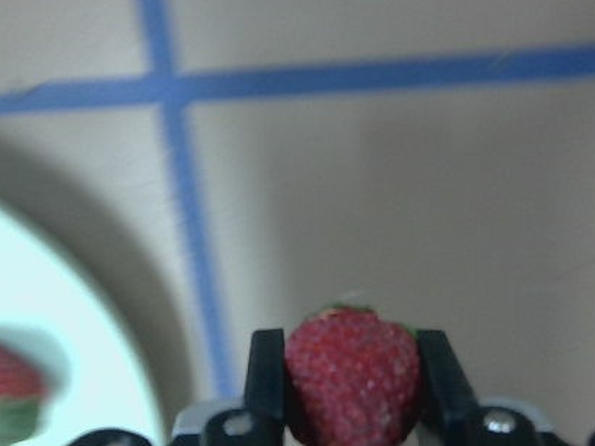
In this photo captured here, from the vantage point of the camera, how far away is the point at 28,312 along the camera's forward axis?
249mm

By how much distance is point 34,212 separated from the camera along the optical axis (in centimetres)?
23.7

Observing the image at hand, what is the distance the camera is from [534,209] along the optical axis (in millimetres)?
210

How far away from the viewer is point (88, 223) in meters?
0.236

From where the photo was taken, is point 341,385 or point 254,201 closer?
point 341,385

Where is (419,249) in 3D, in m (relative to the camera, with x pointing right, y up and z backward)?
(0.039, -0.009, -0.221)

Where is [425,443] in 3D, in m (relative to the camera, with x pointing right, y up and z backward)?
(0.026, -0.045, -0.139)

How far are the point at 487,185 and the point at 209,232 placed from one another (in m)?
0.092

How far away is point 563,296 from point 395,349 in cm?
9.9

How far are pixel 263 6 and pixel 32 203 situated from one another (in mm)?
106

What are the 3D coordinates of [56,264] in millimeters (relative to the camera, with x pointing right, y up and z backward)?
(-84, -14, -239)

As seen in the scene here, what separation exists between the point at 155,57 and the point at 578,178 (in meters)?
0.134

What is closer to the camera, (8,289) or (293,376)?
(293,376)

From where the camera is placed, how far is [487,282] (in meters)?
0.221

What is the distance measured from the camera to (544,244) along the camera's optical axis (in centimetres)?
21.3

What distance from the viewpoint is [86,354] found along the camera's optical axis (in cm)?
25.1

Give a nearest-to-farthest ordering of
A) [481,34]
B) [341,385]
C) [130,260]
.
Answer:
[341,385], [481,34], [130,260]

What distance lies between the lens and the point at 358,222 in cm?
22.1

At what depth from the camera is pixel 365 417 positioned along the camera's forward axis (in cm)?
13.5

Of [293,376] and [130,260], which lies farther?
[130,260]

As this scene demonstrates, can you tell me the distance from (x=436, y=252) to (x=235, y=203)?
2.66 inches

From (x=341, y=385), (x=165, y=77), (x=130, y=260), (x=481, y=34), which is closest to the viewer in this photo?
(x=341, y=385)

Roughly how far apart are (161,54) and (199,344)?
0.103m
